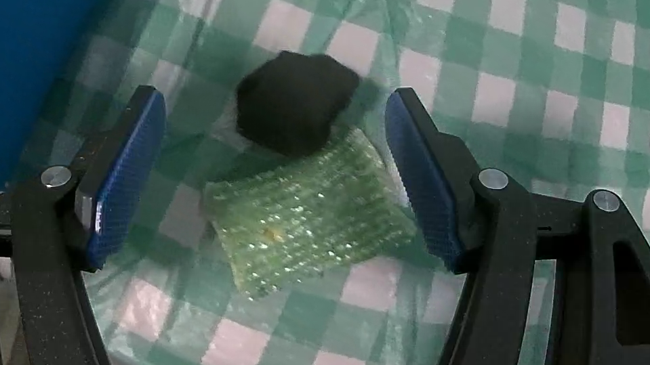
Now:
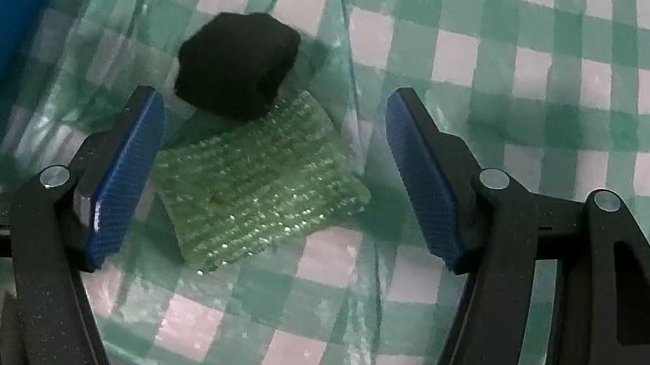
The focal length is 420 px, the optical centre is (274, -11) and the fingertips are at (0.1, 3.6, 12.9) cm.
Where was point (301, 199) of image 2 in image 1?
[351, 231]
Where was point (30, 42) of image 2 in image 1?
[78, 67]
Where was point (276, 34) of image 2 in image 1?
[333, 74]
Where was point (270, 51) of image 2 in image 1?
[325, 90]
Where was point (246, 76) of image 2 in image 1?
[301, 113]
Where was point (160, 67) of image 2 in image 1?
[217, 101]
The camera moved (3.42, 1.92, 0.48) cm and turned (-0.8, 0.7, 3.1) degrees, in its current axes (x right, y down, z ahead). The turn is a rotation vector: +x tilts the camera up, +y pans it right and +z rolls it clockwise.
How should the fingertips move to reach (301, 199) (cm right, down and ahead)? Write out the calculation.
Same point in image 1: (351, 231)
Lens distortion: too large to triangulate
Depth by eye ~ 20.2 cm
Right of the camera ~ 1.4 cm
Down from the camera ~ 11.1 cm
From the fingertips = (right, down, depth) - fingertips = (1.4, 11.1, 20.2) - (0.1, 3.6, 12.9) = (1.3, 7.5, 7.3) cm
Between the fingers? no
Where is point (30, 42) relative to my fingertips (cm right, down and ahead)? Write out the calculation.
Same point in image 1: (78, 67)
Lens distortion: too large to triangulate
Depth by eye ~ 24.8 cm
Right of the camera ~ -16.5 cm
Down from the camera ~ 3.6 cm
From the fingertips = (right, down, depth) - fingertips = (-16.5, 3.6, 24.8) - (0.1, 3.6, 12.9) = (-16.6, 0.0, 11.9) cm
Between the fingers? no
